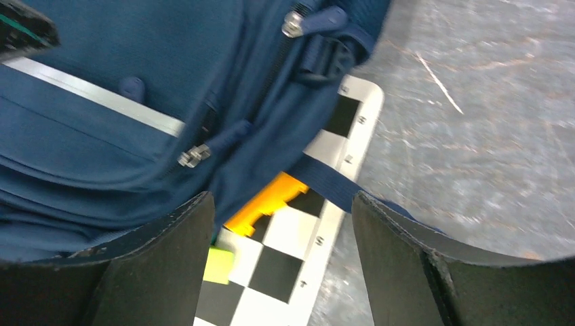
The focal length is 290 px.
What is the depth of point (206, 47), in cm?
17.1
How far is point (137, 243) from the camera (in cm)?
8.3
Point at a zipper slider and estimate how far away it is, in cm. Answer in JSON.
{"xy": [326, 20], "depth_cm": 18.2}
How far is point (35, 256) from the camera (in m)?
0.171
